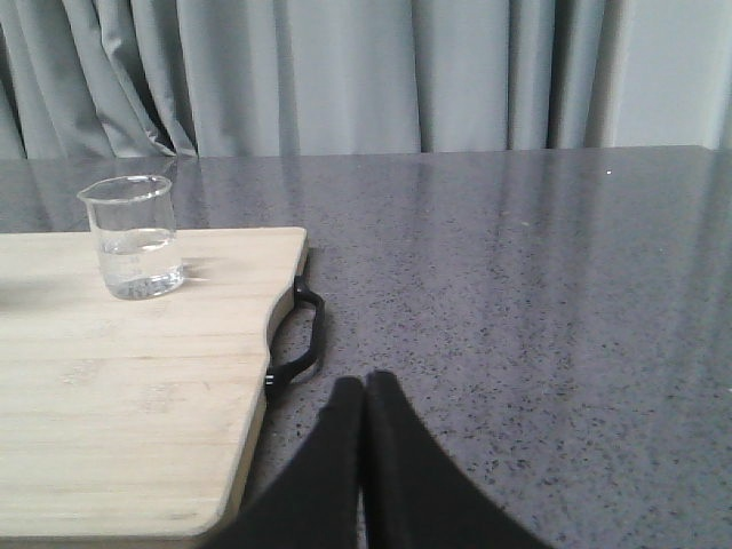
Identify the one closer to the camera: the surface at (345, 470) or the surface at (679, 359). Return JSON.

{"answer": "surface at (345, 470)"}

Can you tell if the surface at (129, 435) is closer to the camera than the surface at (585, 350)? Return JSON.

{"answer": true}

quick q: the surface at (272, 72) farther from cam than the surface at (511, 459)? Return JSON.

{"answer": true}

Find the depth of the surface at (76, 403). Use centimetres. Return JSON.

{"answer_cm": 23.5}

